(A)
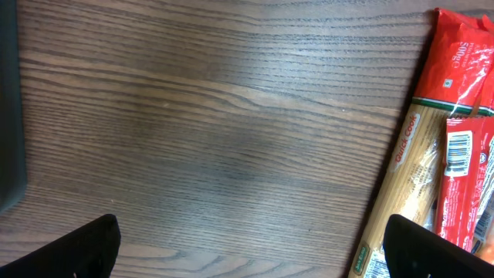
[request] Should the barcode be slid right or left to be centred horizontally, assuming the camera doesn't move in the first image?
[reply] Left
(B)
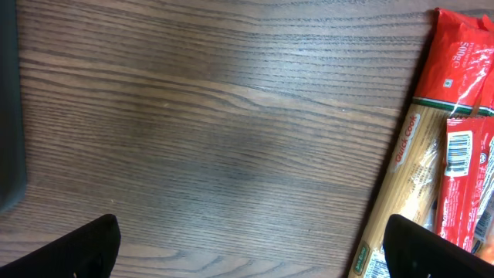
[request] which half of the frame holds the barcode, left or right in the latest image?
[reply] Right
